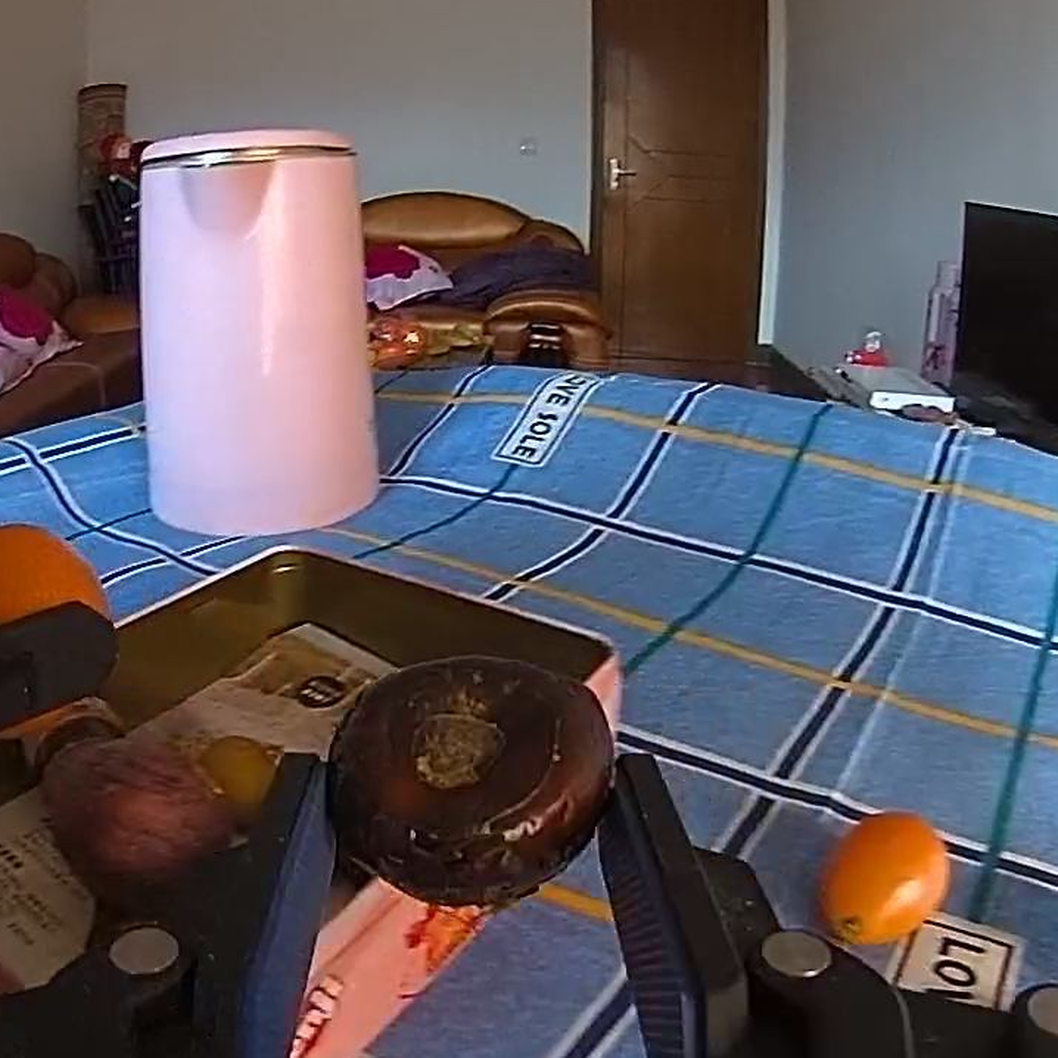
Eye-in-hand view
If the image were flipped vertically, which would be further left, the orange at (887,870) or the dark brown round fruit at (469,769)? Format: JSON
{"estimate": "the dark brown round fruit"}

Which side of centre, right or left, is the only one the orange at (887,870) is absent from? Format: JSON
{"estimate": "left"}

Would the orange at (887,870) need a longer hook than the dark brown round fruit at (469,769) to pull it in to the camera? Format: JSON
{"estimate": "yes"}

